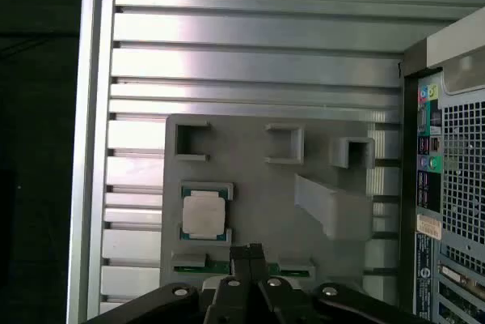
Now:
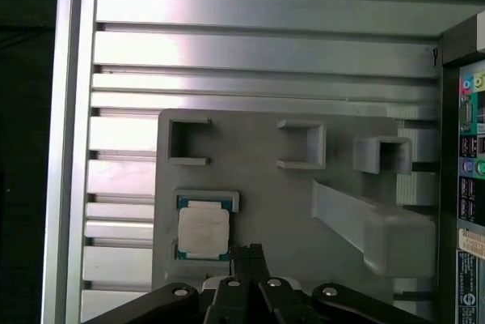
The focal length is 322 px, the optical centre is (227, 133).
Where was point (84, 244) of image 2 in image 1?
[103, 227]
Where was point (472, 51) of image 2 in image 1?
[424, 67]
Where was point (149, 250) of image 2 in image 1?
[159, 233]
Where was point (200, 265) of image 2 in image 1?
[200, 244]
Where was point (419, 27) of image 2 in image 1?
[387, 45]
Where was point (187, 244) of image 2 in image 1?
[190, 227]
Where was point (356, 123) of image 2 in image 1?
[332, 126]
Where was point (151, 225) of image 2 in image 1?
[160, 211]
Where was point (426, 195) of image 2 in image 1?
[392, 187]
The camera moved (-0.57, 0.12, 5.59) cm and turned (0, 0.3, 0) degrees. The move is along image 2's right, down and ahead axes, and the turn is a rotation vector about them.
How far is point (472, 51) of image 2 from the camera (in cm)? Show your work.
Match in image 1: (424, 67)
Lens distortion: small
With the camera's turn undone = (424, 67) rotated by (0, -0.3, 0) degrees = (422, 67)
Parallax in x = 422 - 472 = -50 px
Pixels from centre = 422 - 227 = 195 px
Depth = (focal length × move right - pixels from centre × move ahead) / parallax = (322 × (-0.57) - 195 × 5.59) / (-50) = (-183.54 - 1090.05) / (-50) = -1273.59 / (-50) = 25.5 cm
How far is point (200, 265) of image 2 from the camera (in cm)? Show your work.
Match in image 1: (200, 244)
Lens distortion: small
With the camera's turn undone = (200, 244) rotated by (0, -0.3, 0) degrees = (198, 244)
Parallax in y = 244 - 265 = -21 px
Pixels from centre = 244 - 133 = 111 px
Depth = (focal length × move down - pixels from centre × move ahead) / parallax = (322 × 0.12 - 111 × 5.59) / (-21) = (38.64 - 620.49) / (-21) = -581.85 / (-21) = 27.7 cm
